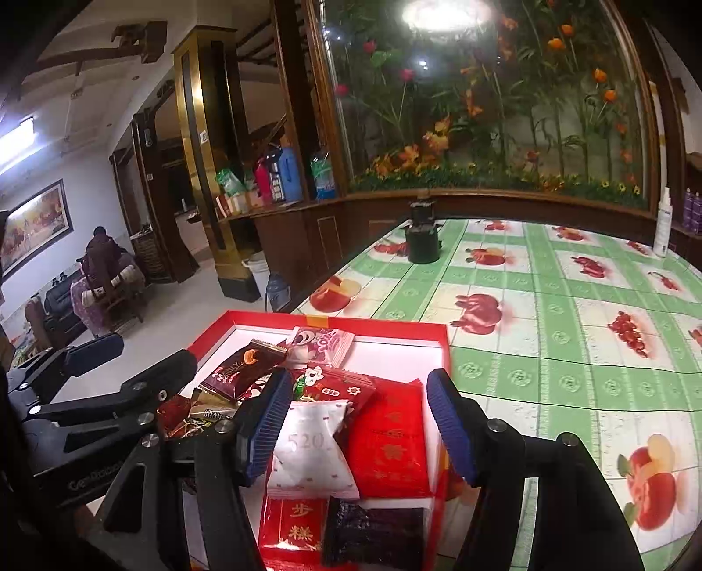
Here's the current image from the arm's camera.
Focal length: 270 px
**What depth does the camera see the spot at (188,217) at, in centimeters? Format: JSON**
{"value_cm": 359.1}

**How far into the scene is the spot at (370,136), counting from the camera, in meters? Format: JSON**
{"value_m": 1.290}

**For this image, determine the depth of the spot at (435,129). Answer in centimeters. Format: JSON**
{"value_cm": 110.8}

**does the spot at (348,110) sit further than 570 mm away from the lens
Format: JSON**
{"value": true}

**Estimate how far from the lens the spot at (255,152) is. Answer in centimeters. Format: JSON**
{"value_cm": 182.0}

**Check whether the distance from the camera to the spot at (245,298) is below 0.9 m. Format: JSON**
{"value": false}

